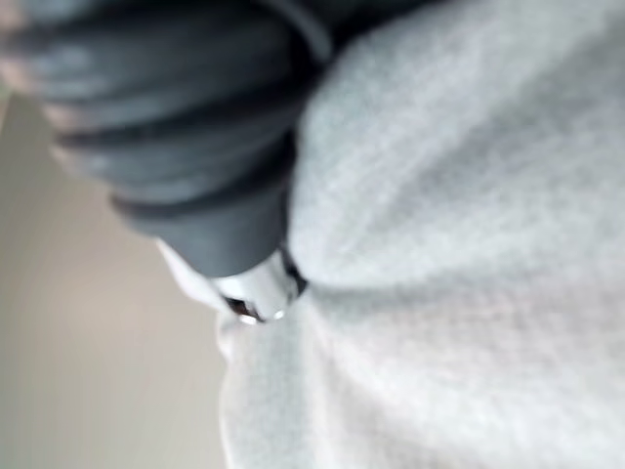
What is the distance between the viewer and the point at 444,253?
0.07 m

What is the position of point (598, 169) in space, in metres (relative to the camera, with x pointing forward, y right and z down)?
(0.055, 0.056, -0.014)

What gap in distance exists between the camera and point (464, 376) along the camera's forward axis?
6.2cm

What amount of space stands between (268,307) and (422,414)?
4.8 centimetres

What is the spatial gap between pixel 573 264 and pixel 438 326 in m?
0.03

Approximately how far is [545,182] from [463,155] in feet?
0.05

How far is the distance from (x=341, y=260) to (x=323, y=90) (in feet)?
0.13

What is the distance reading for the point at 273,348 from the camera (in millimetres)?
94

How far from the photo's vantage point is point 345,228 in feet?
0.23

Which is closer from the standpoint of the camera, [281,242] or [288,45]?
[288,45]

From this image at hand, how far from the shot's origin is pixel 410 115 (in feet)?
0.20

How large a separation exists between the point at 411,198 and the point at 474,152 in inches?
0.59

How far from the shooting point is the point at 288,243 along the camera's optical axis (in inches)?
3.11

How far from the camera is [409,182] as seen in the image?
64 mm

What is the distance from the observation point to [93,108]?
0.05 meters

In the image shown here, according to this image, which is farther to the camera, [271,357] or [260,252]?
[271,357]

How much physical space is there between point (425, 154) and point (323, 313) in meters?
0.05

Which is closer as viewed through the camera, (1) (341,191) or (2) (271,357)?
(1) (341,191)

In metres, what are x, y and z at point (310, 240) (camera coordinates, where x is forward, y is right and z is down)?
(0.075, 0.001, -0.001)

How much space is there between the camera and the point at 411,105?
2.40 inches

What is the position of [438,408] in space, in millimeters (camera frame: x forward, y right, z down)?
(65, 30, 36)
